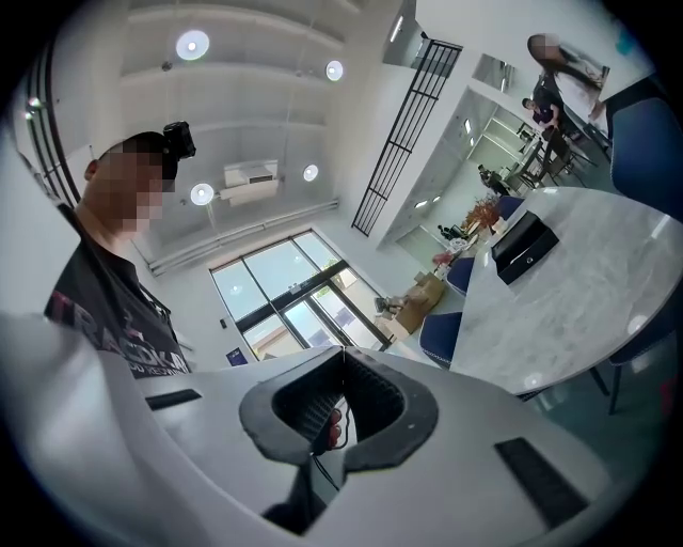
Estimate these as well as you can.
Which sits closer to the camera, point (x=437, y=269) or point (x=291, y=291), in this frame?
Point (x=291, y=291)

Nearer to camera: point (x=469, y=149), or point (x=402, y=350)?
Point (x=402, y=350)

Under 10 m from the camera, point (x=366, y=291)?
Yes

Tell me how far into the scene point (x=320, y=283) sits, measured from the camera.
Roughly 4.28 m

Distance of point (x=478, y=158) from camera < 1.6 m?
No

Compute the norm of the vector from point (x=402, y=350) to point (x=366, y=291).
Roughly 1.97 m

